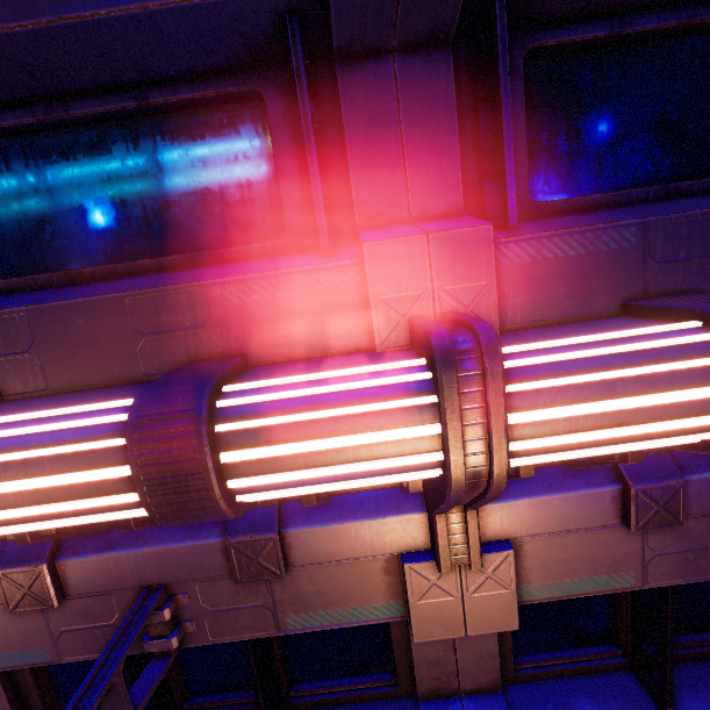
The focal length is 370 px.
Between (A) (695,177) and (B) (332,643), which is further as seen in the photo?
(B) (332,643)

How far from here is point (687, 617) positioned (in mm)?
4097

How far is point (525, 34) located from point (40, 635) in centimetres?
625

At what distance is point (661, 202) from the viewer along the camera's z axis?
2.97 meters

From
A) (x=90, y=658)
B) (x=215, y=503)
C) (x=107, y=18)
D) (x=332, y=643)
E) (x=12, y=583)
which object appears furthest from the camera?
(x=332, y=643)

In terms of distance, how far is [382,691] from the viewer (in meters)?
3.99

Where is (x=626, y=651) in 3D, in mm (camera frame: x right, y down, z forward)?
(2858, 3118, 3973)

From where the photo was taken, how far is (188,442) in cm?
185

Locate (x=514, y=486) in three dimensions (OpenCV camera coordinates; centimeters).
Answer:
(129, 106, 304)

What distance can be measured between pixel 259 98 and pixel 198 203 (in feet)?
3.24

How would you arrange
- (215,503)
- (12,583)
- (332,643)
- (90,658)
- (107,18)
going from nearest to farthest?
(215,503) → (107,18) → (12,583) → (90,658) → (332,643)

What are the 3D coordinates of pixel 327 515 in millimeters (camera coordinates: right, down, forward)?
(-229, 1299, 3022)

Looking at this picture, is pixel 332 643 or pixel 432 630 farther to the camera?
pixel 332 643

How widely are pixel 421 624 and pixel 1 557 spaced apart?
3.41 m

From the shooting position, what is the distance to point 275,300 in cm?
264

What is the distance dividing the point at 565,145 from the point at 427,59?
1376 millimetres

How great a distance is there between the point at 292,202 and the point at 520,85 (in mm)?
1997

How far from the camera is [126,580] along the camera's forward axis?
304 cm

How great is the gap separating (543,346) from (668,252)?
145cm

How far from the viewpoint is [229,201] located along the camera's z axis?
10.4ft

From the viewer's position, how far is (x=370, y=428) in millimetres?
1952

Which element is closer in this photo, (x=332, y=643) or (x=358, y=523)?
(x=358, y=523)

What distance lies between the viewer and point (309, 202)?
3.03 metres
